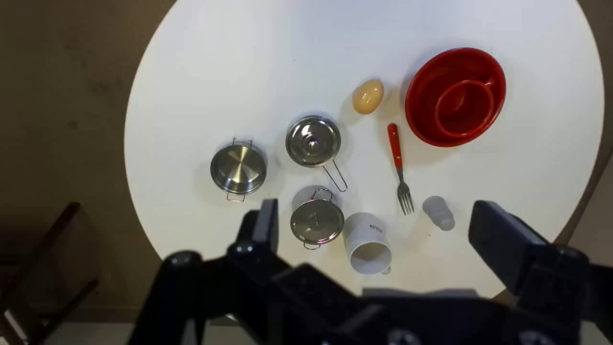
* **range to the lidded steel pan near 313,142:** 62.0 centimeters
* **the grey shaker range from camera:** 68.3 centimeters
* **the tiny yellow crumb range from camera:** not in frame
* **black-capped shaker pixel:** not in frame
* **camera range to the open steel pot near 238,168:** 65.5 centimeters
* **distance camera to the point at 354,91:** 61.5 centimeters
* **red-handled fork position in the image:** 395,148
